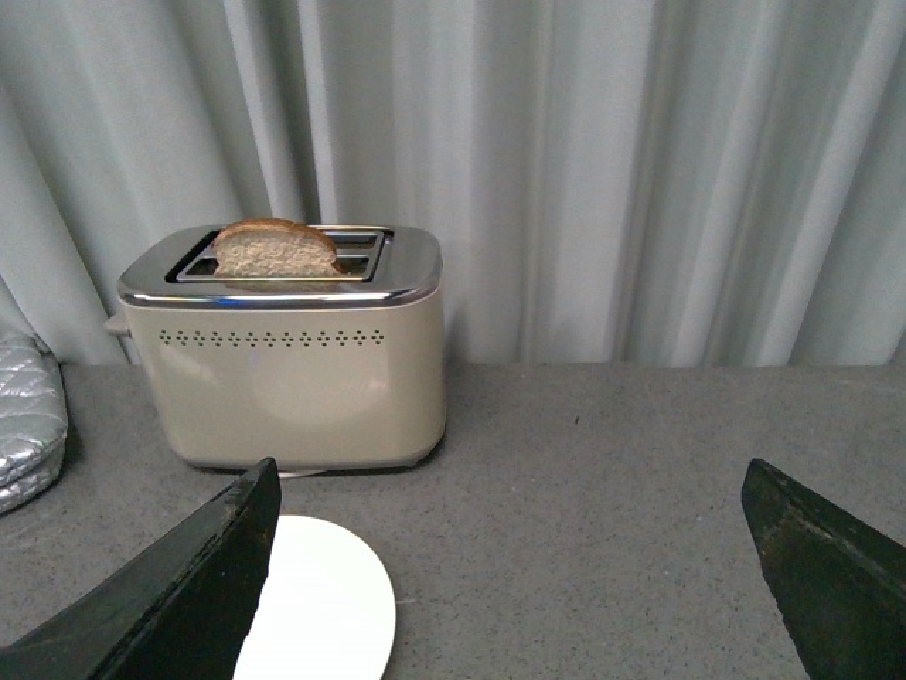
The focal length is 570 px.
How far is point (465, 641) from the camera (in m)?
0.37
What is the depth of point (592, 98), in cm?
53.4
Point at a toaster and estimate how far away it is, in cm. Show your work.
Location: (289, 374)
Endpoints: (139, 351), (444, 348)
Size in pixels = √((444 − 139)² + (351 − 348)²) = 305 px
True size ≈ 24.0 cm
Depth = focal length × true size / size in pixels = 570 × 24.0 / 305 = 44.9 cm
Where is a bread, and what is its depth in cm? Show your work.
Location: (275, 248)
Endpoints: (211, 249), (336, 249)
Size in pixels = 336 − 211 = 125 px
True size ≈ 9.3 cm
Depth = focal length × true size / size in pixels = 570 × 9.3 / 125 = 42.4 cm
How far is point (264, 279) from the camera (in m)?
0.43
